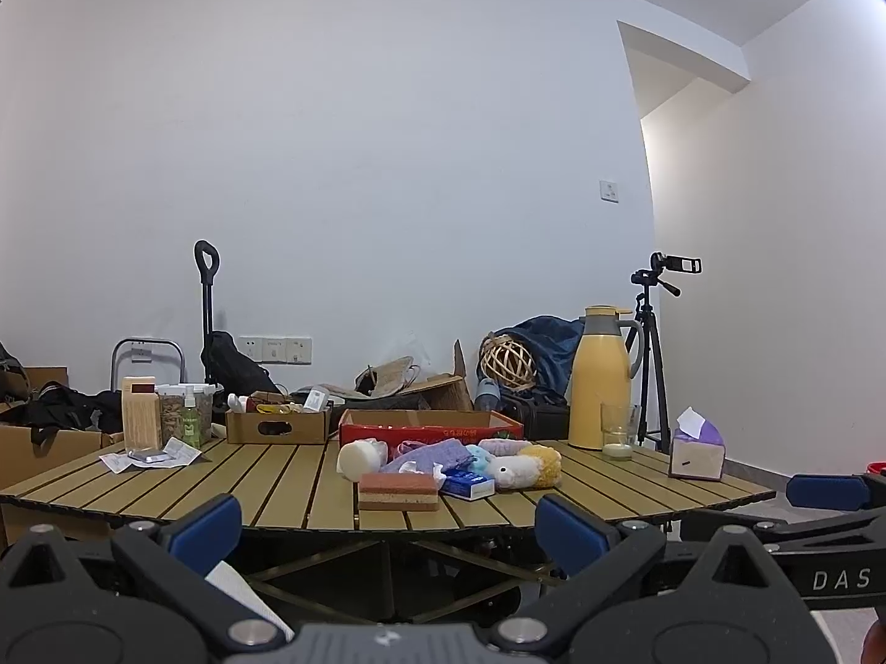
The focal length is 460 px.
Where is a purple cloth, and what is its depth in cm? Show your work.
Pixel: (448, 453)
Edges: (382, 467), (467, 450)
Size in the image = sqrt((467 - 382)^2 + (467 - 450)^2) = 87 px
Real size ≈ 13.4 cm
Distance from the camera = focal length * real size / size in the image = 460 * 13.4 / 87 = 70.9 cm
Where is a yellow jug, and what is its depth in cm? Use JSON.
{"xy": [602, 377], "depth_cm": 90.2}
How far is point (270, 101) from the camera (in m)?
1.497
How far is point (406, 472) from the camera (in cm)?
62.7
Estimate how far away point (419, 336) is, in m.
1.602
